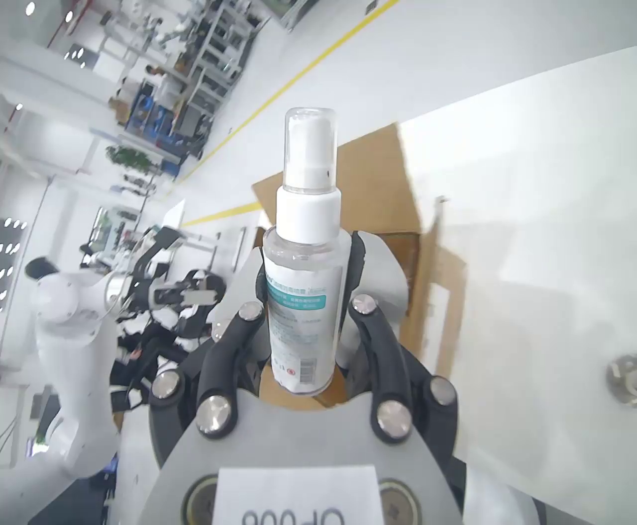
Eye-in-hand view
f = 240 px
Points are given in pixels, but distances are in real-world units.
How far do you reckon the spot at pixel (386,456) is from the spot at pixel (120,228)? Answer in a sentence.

Measured point to point, the spot at pixel (386,456) and the spot at pixel (120,228) are 7.57 metres apart.

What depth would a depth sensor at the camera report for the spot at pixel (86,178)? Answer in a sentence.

The camera's distance to the spot at pixel (86,178) comes out to 5.50 metres.

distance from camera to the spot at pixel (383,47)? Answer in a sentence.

The spot at pixel (383,47) lies at roughly 1.60 metres from the camera.

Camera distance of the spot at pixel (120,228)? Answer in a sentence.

In camera coordinates, the spot at pixel (120,228) has a depth of 5.86 metres.

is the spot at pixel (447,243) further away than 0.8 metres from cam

no

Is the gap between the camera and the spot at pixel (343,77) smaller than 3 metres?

yes

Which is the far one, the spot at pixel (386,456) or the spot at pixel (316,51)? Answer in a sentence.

Of the spot at pixel (386,456) and the spot at pixel (316,51), the camera is farther from the spot at pixel (316,51).

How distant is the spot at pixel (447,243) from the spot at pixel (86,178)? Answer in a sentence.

The distance separating the spot at pixel (86,178) and the spot at pixel (447,243) is roughly 7.84 metres.

